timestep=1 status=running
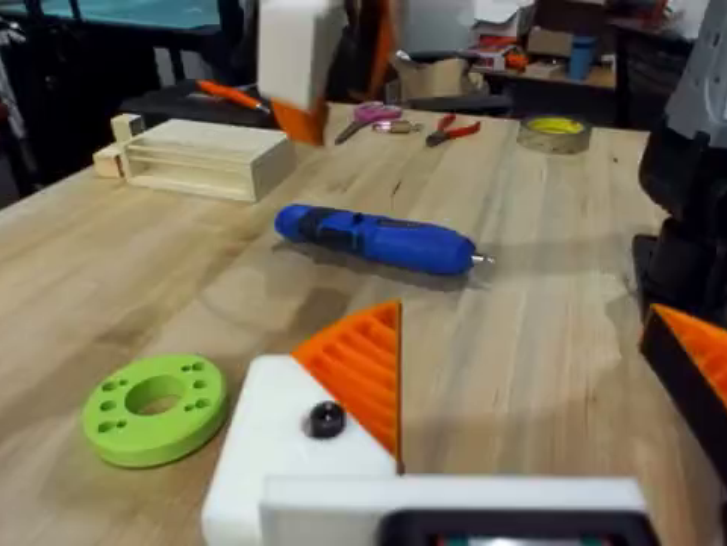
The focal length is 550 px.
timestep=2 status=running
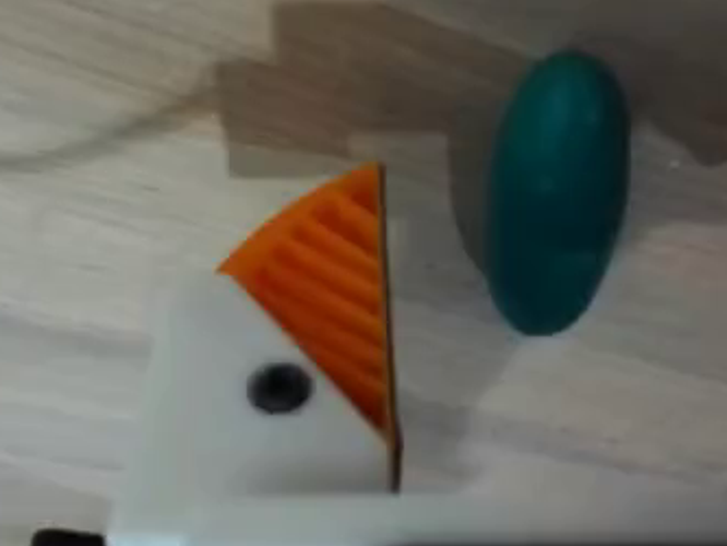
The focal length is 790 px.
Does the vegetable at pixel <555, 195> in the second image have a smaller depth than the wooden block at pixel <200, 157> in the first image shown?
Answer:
yes
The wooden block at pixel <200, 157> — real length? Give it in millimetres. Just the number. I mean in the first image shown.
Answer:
211
